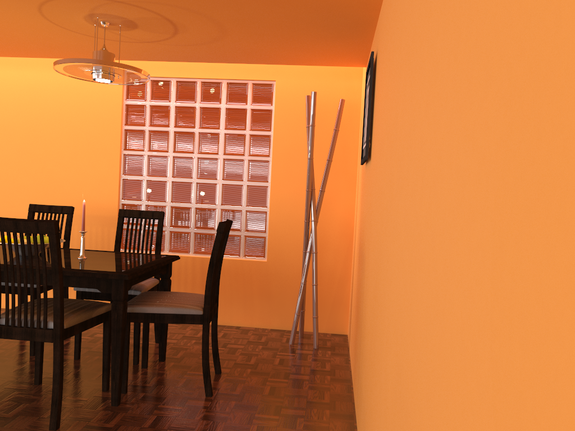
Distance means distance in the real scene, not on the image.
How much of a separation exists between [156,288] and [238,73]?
5.10 ft

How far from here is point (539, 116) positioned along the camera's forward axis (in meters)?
0.37

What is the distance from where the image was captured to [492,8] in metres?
0.50

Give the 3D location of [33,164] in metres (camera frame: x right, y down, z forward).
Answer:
(-1.83, -0.37, 3.59)

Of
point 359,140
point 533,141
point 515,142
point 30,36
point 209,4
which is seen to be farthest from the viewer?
point 359,140

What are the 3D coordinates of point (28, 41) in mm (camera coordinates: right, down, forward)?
(-1437, -966, 2767)

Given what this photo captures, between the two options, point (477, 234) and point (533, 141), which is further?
point (477, 234)

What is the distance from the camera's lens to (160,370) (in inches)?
101

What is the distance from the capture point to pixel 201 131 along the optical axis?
3476mm

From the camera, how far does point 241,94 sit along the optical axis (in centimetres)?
345

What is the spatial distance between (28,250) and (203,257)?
65.8 inches

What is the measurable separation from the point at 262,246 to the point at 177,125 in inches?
40.6

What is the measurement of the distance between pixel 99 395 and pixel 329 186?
1.91m

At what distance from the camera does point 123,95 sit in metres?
3.53

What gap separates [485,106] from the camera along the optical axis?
1.65 feet

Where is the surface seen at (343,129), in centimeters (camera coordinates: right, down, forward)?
(38, -58, 338)

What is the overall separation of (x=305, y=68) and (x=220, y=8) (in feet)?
4.41

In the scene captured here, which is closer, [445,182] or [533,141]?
[533,141]

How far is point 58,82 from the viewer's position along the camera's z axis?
140 inches

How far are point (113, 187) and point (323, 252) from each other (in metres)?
1.56

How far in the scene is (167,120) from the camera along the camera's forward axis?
3502 mm

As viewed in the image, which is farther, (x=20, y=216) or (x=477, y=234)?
(x=20, y=216)

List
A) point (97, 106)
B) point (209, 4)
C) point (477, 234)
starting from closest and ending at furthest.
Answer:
point (477, 234)
point (209, 4)
point (97, 106)
